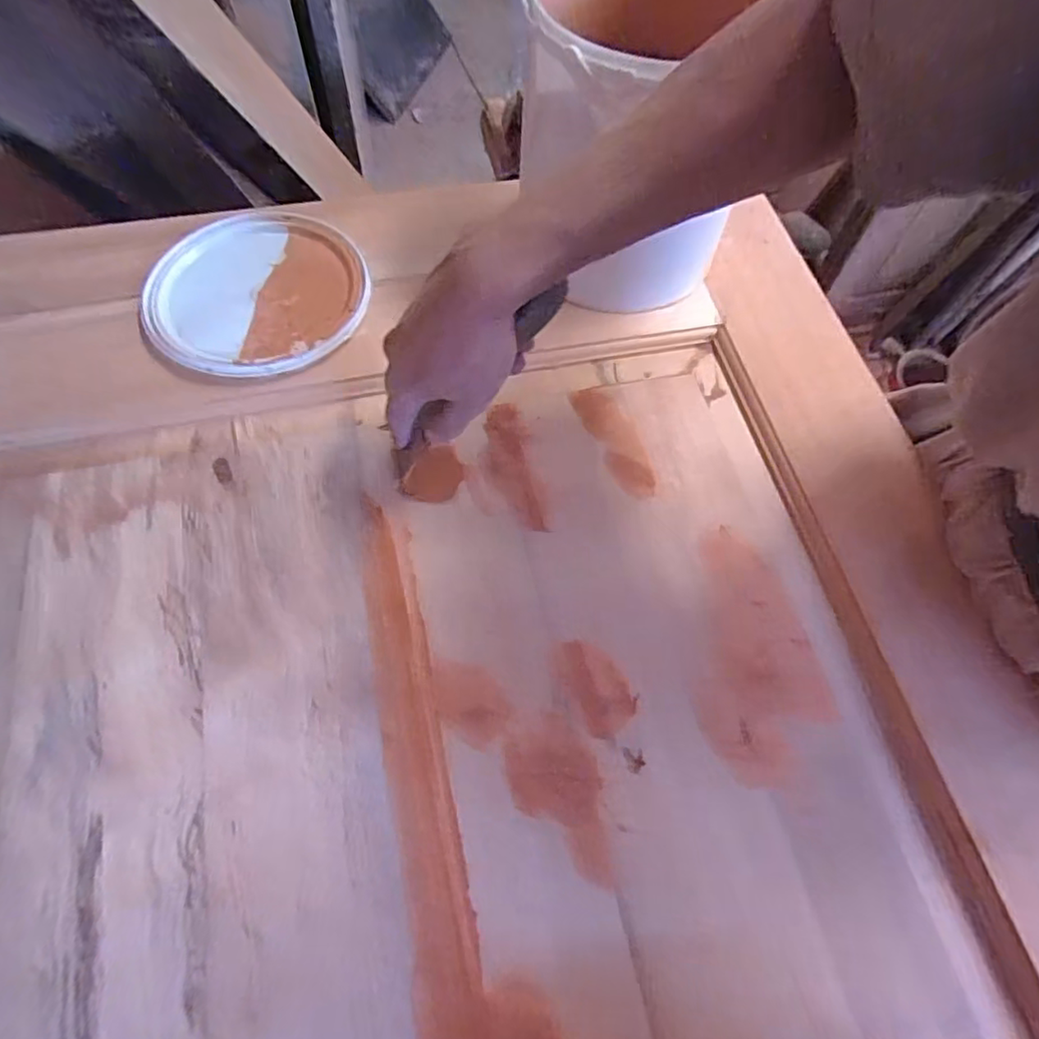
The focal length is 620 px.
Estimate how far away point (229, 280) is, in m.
0.489
